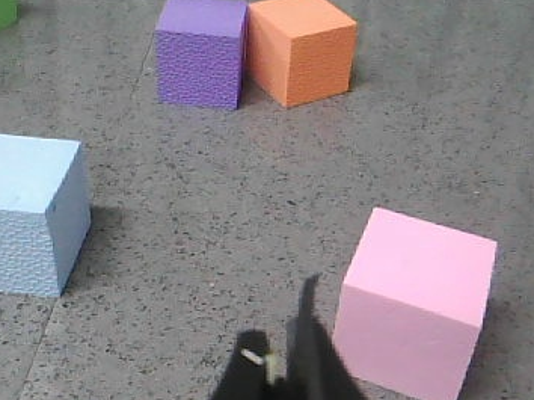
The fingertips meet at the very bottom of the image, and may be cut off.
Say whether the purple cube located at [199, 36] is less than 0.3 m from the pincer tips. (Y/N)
N.
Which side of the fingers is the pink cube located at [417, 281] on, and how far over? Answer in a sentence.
Taken left-right from the claw, the pink cube located at [417, 281] is located 0.062 m to the right.
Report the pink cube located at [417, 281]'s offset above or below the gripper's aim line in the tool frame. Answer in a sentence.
The up/down move of the end effector in its own frame that lines it up with the pink cube located at [417, 281] is 0.089 m down.
